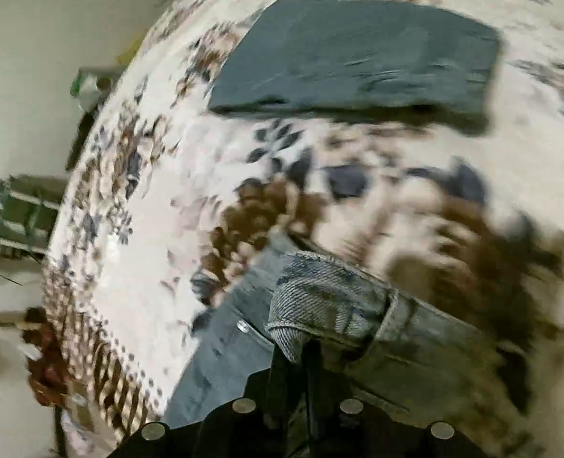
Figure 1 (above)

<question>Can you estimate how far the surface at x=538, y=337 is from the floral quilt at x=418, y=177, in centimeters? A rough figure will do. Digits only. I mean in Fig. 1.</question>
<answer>18</answer>
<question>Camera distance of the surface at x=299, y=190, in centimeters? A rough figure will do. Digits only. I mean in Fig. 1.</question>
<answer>30</answer>
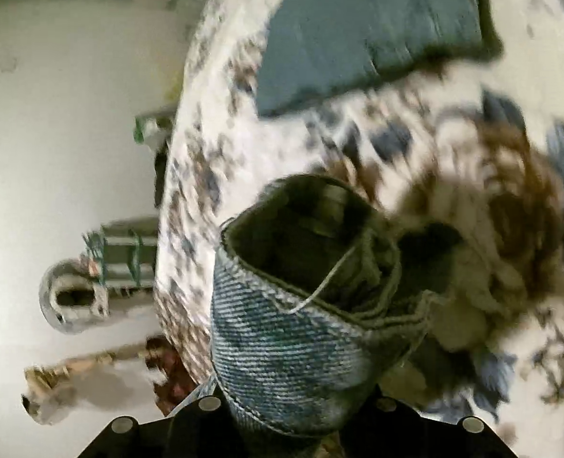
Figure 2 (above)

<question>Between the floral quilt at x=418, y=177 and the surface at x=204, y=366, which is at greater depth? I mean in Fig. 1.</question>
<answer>surface at x=204, y=366</answer>
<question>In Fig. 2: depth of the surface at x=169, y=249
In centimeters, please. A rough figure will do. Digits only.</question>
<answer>85</answer>
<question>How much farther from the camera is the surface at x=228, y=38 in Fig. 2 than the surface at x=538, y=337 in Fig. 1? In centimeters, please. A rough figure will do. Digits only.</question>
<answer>49</answer>
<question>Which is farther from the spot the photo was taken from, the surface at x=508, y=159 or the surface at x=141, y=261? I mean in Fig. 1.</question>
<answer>surface at x=141, y=261</answer>
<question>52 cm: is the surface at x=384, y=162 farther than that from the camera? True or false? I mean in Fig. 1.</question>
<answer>false</answer>
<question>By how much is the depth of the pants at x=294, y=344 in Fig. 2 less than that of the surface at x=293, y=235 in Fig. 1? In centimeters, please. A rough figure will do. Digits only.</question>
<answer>22</answer>
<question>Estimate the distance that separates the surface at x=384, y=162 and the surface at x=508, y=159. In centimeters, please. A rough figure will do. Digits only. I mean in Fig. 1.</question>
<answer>12</answer>
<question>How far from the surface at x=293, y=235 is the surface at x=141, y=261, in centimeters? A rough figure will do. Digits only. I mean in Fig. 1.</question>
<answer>25</answer>
